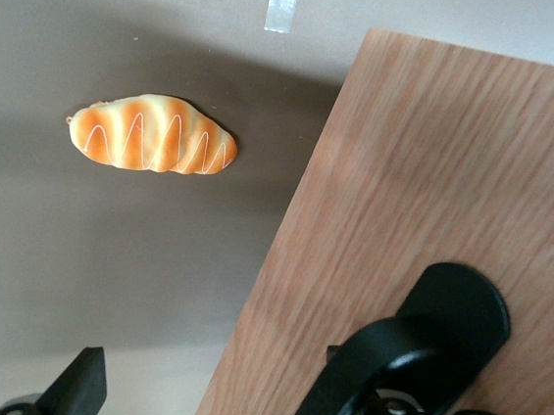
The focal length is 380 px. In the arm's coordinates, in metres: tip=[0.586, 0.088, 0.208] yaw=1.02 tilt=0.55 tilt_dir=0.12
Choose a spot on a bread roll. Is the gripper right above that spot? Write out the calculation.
Bread roll: at (153, 133)
Going straight down, the gripper lands at: (145, 162)
Offset right in the image ≈ 0.009 m
Offset up in the image ≈ 0.023 m
Image right, in the arm's axes = (cos(yaw), sin(yaw)) = (cos(1.02), sin(1.02)) = (0.523, 0.852)
Image up, in the arm's axes = (-sin(yaw), cos(yaw)) = (-0.852, 0.523)
Move = offset right * image right + offset up * image up = 0.009 * (0.523, 0.852) + 0.023 * (-0.852, 0.523) = (-0.015, 0.020) m
Goal = tip + move = (0.586, 0.088) + (-0.015, 0.020) = (0.571, 0.108) m
Length of the move = sqrt((-0.015)^2 + 0.020^2) = 0.025 m
Lined up (within 0.02 m)? 0.025 >= 0.02, so no
